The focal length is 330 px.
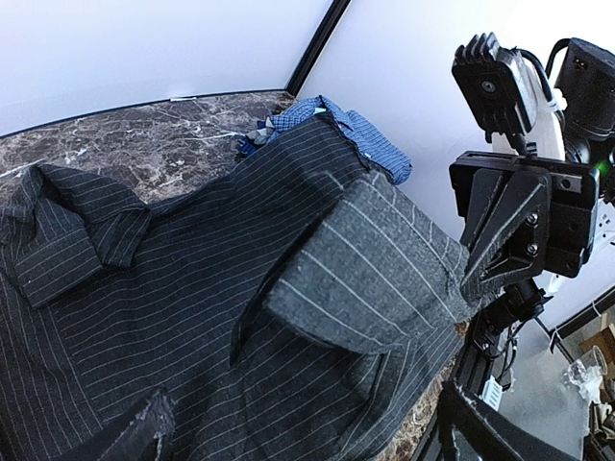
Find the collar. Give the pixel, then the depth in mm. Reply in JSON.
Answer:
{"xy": [67, 226], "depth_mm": 282}

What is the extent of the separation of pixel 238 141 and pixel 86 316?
1.336 feet

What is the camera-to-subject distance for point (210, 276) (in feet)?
1.230

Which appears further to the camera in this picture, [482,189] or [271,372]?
[271,372]

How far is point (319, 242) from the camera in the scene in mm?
117

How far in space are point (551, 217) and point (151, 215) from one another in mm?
390

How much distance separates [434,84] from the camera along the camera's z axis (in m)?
0.686

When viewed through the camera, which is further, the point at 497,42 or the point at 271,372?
the point at 271,372

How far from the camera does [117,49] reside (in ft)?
1.436

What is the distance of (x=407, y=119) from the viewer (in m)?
0.761

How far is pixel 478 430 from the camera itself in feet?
0.211

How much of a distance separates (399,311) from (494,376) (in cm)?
52.5

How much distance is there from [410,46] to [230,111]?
0.461 m

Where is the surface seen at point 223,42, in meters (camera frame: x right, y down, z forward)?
(-0.159, -0.397, 0.603)

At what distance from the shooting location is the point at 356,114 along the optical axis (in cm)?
66.8

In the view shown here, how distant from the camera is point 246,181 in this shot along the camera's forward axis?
1.571 feet

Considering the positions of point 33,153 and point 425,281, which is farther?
point 33,153

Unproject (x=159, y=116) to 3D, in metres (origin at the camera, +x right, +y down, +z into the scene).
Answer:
(-0.252, -0.208, 0.537)
